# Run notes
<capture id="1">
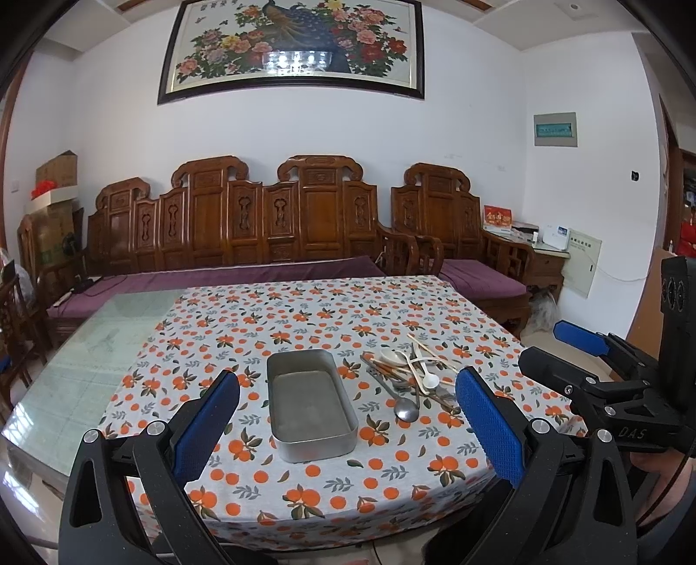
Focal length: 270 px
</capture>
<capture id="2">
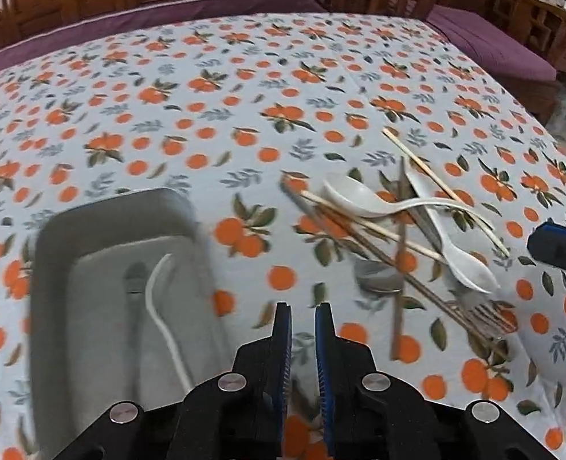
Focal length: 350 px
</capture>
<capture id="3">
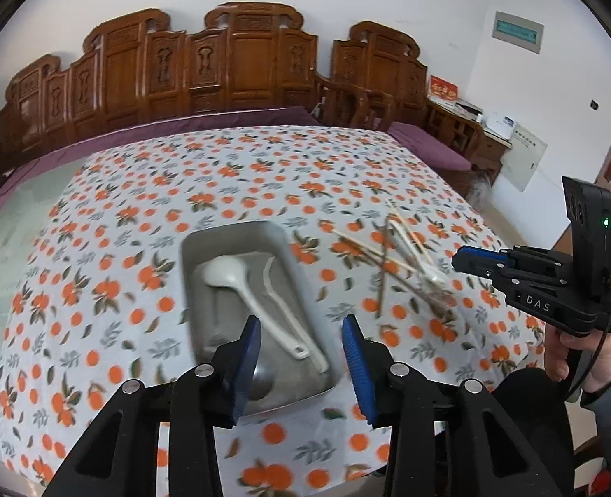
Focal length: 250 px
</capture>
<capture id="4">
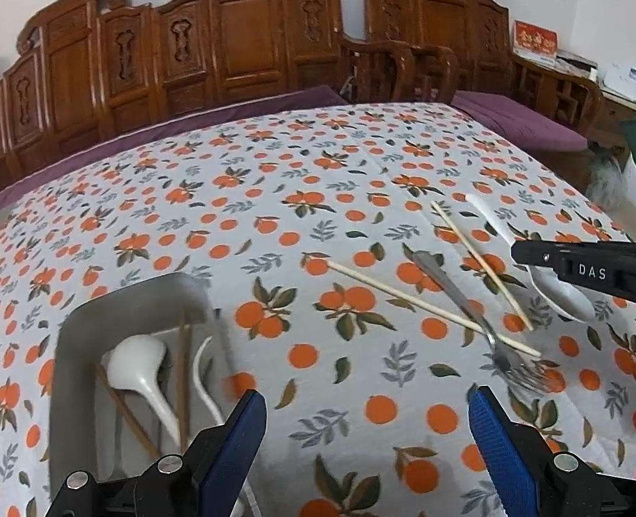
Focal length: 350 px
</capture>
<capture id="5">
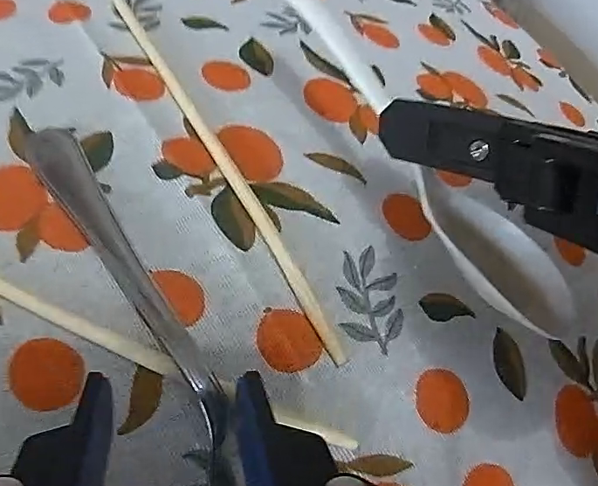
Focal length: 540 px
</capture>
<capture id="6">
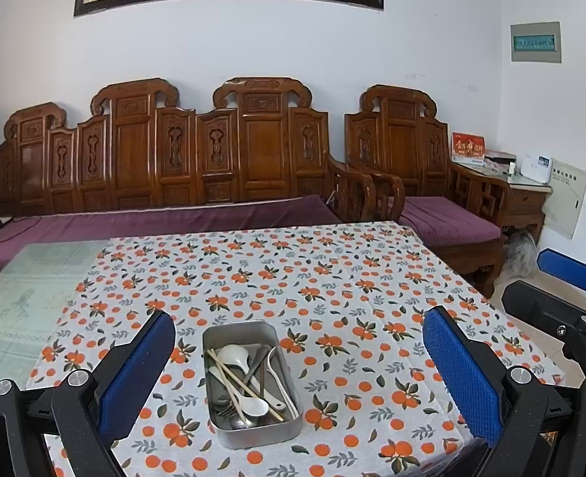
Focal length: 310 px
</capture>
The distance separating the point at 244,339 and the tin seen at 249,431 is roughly two hundred eight millimetres.
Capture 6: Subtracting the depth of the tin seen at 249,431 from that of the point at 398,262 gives four hundred ninety-four millimetres.
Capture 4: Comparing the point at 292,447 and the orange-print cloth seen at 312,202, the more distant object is the orange-print cloth seen at 312,202.
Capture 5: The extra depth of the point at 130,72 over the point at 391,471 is fifty-nine millimetres.
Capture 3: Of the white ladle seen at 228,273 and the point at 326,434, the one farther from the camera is the white ladle seen at 228,273.
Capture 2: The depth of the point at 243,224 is two hundred eighty-nine millimetres.
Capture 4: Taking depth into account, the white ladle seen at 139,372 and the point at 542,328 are three hundred fourteen millimetres apart.
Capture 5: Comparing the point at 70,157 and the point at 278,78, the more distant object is the point at 278,78.
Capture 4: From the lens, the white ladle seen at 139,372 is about two hundred twelve millimetres away.
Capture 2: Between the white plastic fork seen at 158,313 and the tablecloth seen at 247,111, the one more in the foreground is the white plastic fork.
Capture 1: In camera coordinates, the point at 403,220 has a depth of one thousand six hundred sixty-five millimetres.
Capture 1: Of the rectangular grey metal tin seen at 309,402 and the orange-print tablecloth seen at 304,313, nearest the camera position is the rectangular grey metal tin.
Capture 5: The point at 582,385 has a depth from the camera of one hundred eighty-four millimetres.
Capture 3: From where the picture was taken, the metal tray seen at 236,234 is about three hundred three millimetres away.
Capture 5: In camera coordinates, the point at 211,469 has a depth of one hundred thirty millimetres.
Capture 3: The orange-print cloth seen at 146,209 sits three hundred seventy-one millimetres from the camera.
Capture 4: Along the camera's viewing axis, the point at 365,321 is two hundred sixty-one millimetres out.
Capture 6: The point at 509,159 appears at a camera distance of one thousand six hundred ninety-five millimetres.
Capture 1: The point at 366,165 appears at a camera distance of one thousand five hundred sixty-seven millimetres.
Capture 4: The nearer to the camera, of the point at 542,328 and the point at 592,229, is the point at 542,328.
